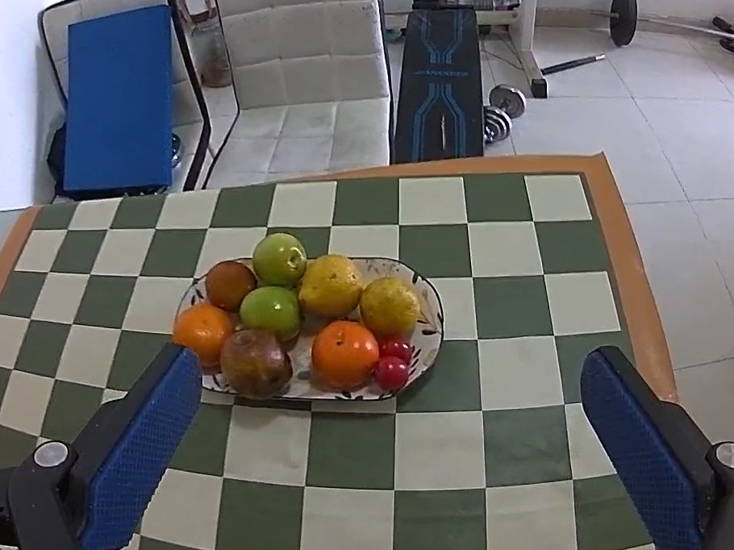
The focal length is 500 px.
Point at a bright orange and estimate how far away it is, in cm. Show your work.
Pixel: (345, 352)
Edge pixels: (311, 355), (378, 355)
Span in the image = 378 − 311 = 67 px
Real span ≈ 6.1 cm
Depth = focal length × real span ÷ span in the image = 500 × 6.1 ÷ 67 = 45.5 cm
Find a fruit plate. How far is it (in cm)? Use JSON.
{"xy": [426, 338], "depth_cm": 47.0}
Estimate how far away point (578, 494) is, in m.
0.369
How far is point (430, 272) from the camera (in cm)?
54.1
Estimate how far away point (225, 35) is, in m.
1.131
